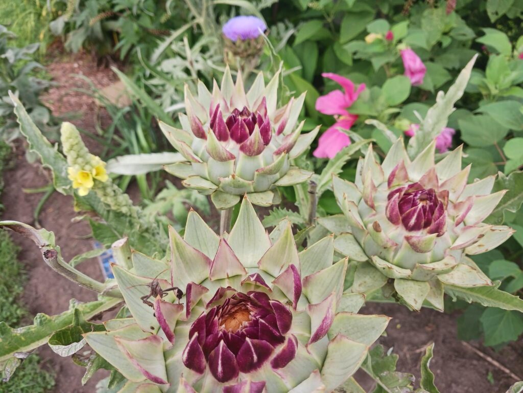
(1) farther from camera: the pink flower at pixel (339,113) or the purple thistle flower at pixel (243,27)? Tell me briefly.
Solution: Looks like the purple thistle flower.
(2) depth of the purple artichoke center at pixel (237,333)
Answer in centimetres. Roughly is fine. Tell me briefly.
Solution: I'd say 39 centimetres.
(3) How far is point (144,301) away from the purple artichoke center at pixel (237,333) (centimetres)? Roughly is fine. Tell me briefly.
Solution: I get 6 centimetres.
(4) How far apart, point to point, are the pink flower at pixel (339,113) and the green leaf at pixel (43,148) (centimetres)? Roughly is fine. Tell me briefly.
Solution: My estimate is 30 centimetres.
(5) Determine the additional camera distance of point (213,171) over the purple petal at pixel (167,317). Answer in centimetres. Roughly is fine. Tell me briefly.
Solution: The gap is 11 centimetres.
(6) Is the blooming artichoke at pixel (415,225) nearer the camera than the green leaf at pixel (43,148) is?
Solution: Yes.
(7) i need the depth for point (83,186)
Answer in centimetres. Roughly is fine. Tell me briefly.
Solution: About 53 centimetres.
